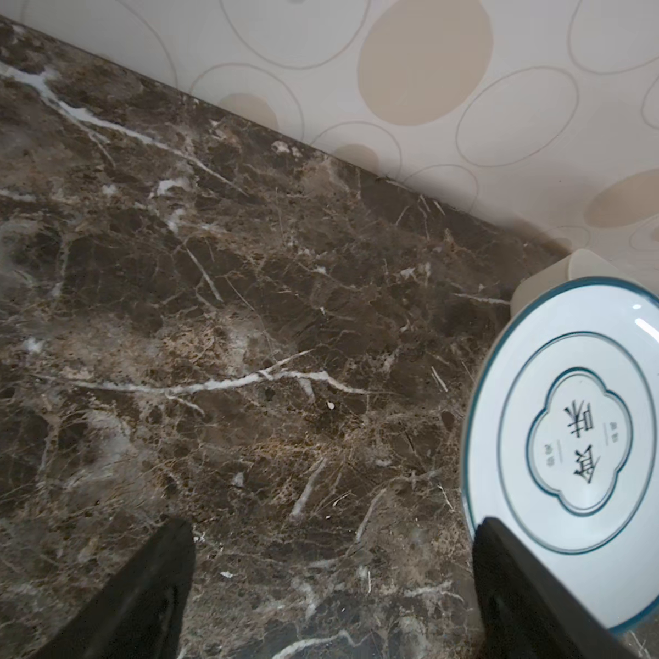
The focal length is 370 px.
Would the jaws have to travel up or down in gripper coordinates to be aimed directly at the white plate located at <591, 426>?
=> You'd move down.
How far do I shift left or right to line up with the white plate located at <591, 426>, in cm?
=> From here, 15.1 centimetres to the right.
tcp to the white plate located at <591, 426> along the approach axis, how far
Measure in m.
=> Something like 0.104 metres.
